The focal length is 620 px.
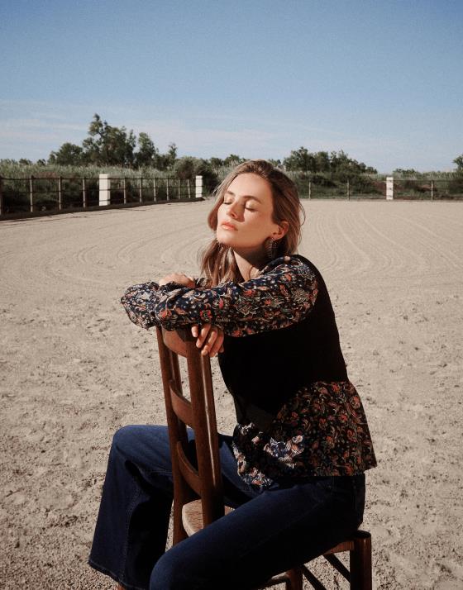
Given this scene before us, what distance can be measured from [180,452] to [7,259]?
9415 millimetres

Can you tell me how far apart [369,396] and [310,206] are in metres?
24.6

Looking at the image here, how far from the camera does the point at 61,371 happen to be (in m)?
4.61

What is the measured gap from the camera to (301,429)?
1.49 metres

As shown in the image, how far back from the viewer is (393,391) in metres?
4.24

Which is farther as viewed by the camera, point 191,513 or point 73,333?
point 73,333

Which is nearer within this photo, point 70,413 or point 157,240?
point 70,413

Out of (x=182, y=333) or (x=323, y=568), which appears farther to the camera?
(x=323, y=568)

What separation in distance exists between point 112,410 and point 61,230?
12.1m

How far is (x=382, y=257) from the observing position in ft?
34.7

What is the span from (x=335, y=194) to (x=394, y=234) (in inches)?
1118

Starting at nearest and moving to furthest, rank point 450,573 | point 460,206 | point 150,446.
1. point 150,446
2. point 450,573
3. point 460,206

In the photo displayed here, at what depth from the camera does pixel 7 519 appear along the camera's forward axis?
8.75 ft

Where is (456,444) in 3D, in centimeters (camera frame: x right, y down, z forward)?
(124, 82, 341)

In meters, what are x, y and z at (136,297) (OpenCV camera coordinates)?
(-0.27, 0.01, 1.72)

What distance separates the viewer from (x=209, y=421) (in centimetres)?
137

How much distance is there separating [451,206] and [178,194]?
1394 centimetres

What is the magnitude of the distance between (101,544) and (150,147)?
77.1 m

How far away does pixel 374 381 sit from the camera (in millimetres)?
4441

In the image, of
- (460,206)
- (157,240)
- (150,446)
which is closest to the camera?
(150,446)

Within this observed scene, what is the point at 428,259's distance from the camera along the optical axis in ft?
33.8

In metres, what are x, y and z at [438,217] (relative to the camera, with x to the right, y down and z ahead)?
(6.79, -2.53, 20.27)

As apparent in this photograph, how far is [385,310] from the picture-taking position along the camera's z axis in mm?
6629
